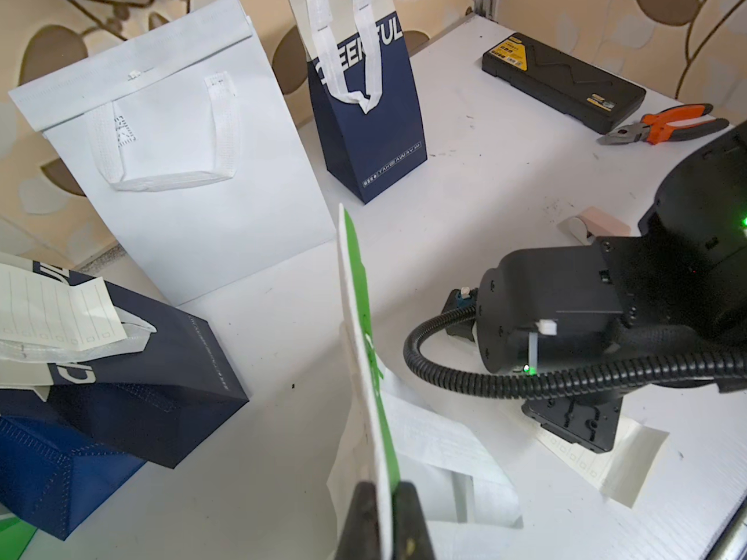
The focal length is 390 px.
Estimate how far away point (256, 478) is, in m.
0.381
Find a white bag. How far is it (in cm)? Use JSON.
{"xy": [165, 123], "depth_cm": 40.3}
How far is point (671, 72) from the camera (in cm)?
62.8
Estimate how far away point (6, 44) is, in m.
0.411
